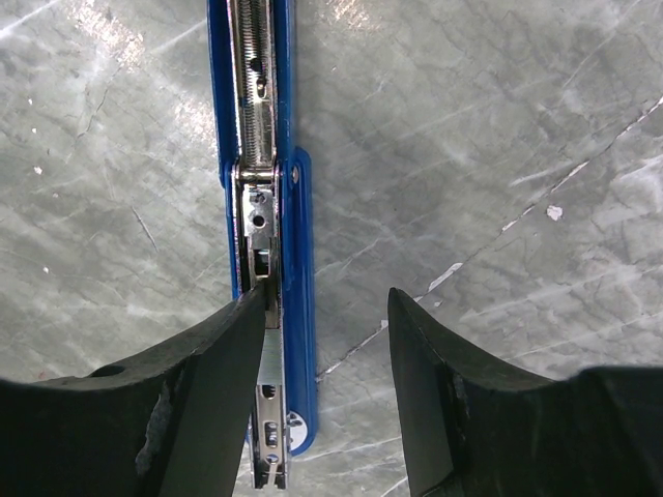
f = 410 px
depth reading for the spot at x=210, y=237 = 0.171 m.
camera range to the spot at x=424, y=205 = 0.165 m.
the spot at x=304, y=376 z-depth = 0.188 m.
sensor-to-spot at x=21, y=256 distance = 0.176 m.
